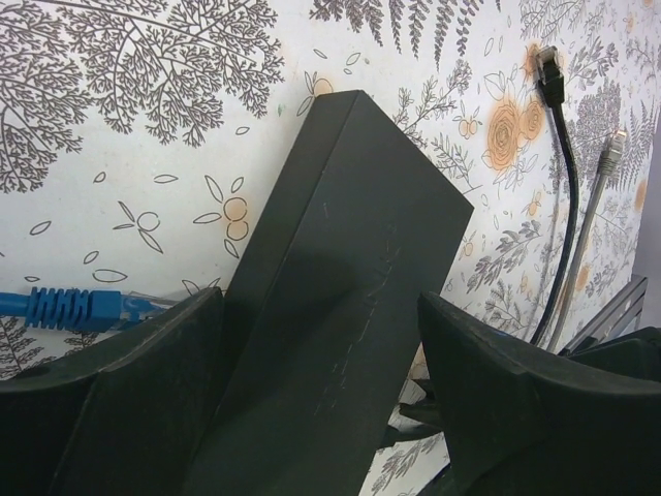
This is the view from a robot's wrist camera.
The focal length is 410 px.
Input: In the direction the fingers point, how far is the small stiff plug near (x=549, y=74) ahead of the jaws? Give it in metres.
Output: 0.181 m
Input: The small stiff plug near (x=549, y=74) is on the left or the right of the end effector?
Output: right
